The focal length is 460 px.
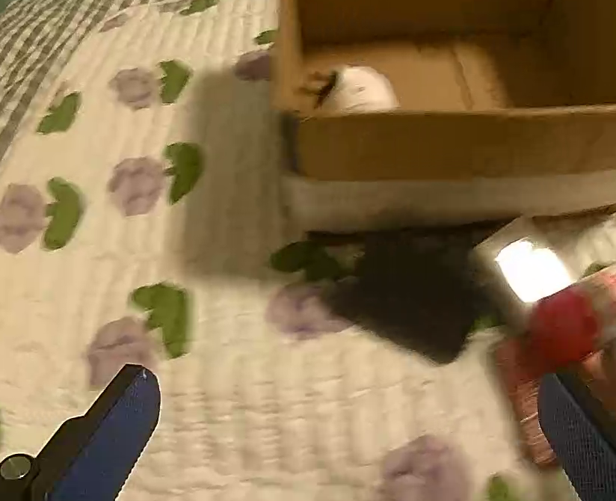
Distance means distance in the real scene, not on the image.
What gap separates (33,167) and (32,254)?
6.5cm

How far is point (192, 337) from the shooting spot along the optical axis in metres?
0.214

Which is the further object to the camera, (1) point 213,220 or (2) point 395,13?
(2) point 395,13

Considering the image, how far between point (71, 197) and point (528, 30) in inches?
14.61

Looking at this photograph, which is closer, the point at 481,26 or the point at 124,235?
the point at 124,235

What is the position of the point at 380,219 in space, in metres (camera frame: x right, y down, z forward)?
(0.037, -0.016, 0.231)

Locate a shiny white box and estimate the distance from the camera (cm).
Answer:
(524, 266), 22.3 cm

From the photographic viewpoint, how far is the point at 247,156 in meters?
0.292

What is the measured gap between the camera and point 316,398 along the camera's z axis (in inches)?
7.75

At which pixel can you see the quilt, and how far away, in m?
(214, 400), 0.196 m

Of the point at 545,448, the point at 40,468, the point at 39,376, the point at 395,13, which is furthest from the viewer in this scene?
the point at 395,13

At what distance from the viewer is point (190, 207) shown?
0.883 feet

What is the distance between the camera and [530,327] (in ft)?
0.681

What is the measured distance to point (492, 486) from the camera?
16.3 cm

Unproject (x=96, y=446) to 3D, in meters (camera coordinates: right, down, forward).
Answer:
(-0.042, 0.038, 0.078)

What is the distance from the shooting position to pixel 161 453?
0.187 metres

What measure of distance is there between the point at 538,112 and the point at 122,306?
0.218m

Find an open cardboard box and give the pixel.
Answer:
(485, 146)

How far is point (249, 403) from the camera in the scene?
0.196 metres

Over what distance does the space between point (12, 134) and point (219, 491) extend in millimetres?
264
